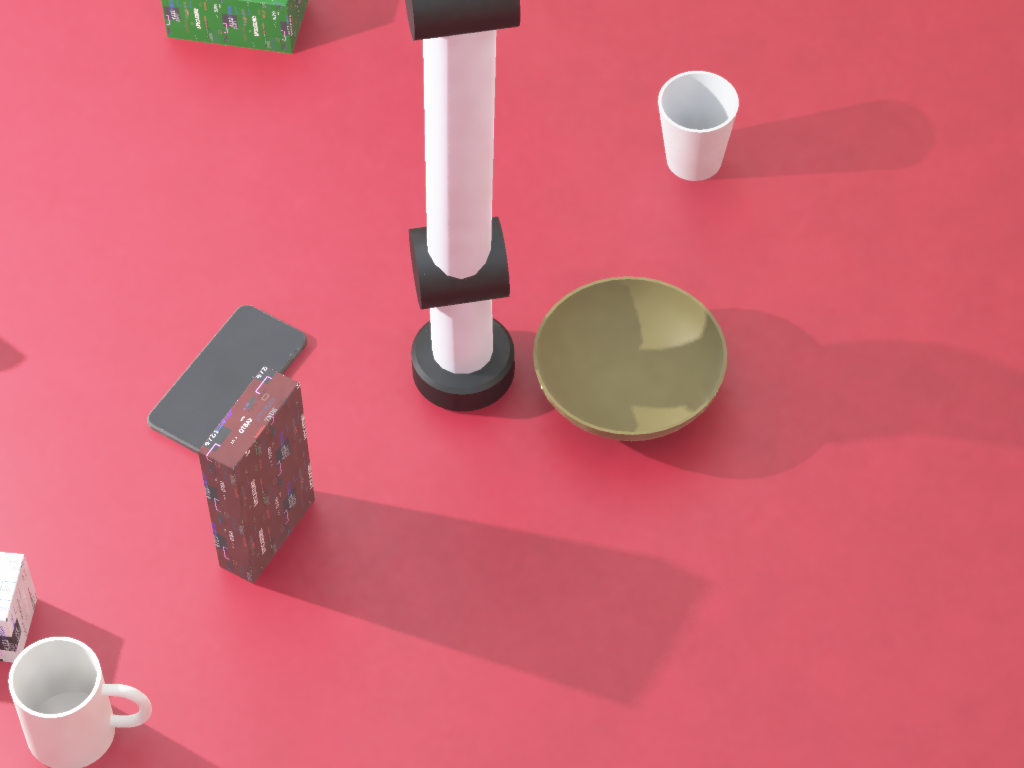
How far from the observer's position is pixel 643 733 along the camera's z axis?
2.280 meters

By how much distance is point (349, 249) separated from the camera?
8.435ft

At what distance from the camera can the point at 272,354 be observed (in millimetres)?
2493

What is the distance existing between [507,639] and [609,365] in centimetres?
29.5

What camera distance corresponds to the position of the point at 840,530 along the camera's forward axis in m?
2.391

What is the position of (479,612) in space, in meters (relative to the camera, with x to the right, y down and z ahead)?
(-0.028, 0.194, 2.347)

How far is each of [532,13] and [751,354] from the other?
1.511 ft

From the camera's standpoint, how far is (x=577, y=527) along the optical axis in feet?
7.857

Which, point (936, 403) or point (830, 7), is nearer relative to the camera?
point (936, 403)

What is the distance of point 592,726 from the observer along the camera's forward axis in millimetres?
2284

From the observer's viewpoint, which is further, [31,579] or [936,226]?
[936,226]

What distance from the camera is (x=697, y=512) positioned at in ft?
7.882

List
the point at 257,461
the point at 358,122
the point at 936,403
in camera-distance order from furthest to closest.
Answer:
1. the point at 358,122
2. the point at 936,403
3. the point at 257,461

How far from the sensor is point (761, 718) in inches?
90.04

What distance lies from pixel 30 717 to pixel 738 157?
88.1 cm

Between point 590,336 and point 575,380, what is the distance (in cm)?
4.7

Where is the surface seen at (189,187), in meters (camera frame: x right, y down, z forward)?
(-0.306, -0.186, 2.615)
